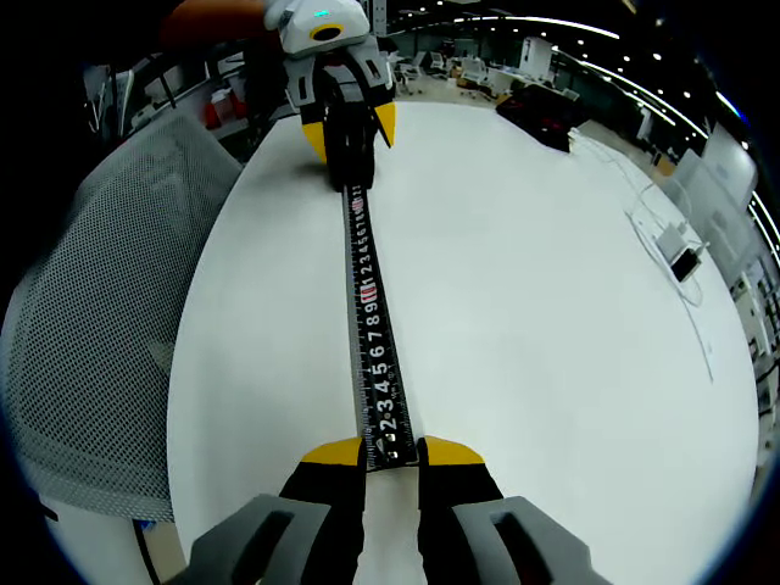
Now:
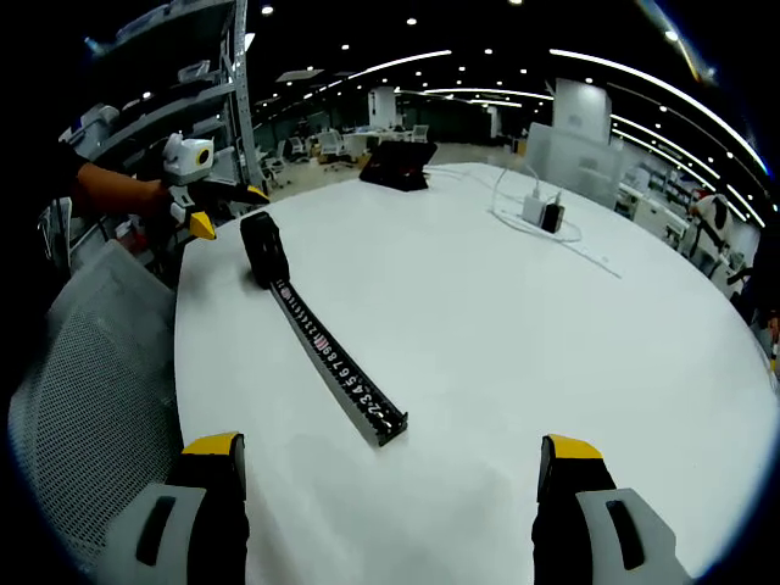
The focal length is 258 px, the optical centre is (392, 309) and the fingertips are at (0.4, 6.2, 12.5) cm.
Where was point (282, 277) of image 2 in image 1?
[361, 183]
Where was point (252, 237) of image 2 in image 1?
[337, 126]
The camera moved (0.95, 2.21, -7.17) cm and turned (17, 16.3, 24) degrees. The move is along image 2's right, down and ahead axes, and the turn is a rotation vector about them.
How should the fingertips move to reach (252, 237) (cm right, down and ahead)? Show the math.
In image 1: (337, 126)
Lens distortion: large, but it has little effect on this depth
Without the rotation = (337, 126) rotated by (-17, -16.3, -24) degrees = (211, 256)
Disparity in x = 211 - 252 = -41 px
Pixels from centre = 211 - 392 = -181 px
Depth = (focal length * move right - pixels from centre * move ahead) / disparity = (258 * 0.95 - (-181) * (-7.17)) / (-41) = (245.1 - 1297.77) / (-41) = -1052.67 / (-41) = 25.7 cm
Right of the camera ≈ -16.0 cm
Down from the camera ≈ -8.3 cm
Offset = (right, down, depth) - fingertips = (-16.0, -8.3, 25.7) - (0.4, 6.2, 12.5) = (-16.4, -14.5, 13.2) cm
Would closing now pinch that exact spot? no
